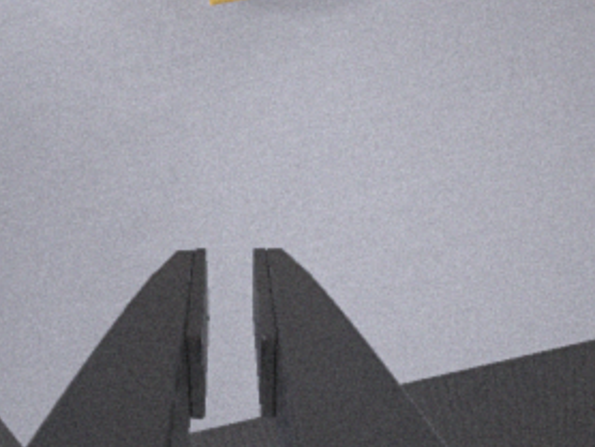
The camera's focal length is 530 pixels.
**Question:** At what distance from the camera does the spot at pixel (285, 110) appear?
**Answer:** Somewhere near 0.300 meters.

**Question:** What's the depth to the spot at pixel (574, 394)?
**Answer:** 1.723 meters, roughly.

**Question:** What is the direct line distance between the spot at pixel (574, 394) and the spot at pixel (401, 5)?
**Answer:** Straight line: 1.735 meters.

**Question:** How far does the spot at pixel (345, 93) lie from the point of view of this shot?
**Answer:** Roughly 0.301 meters from the viewpoint.

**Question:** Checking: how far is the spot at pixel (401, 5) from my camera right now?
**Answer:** The camera is 0.281 meters from the spot at pixel (401, 5).

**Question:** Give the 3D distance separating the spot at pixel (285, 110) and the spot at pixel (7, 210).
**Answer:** About 0.180 meters.

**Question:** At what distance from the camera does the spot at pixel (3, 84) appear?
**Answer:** Depth: 0.268 meters.

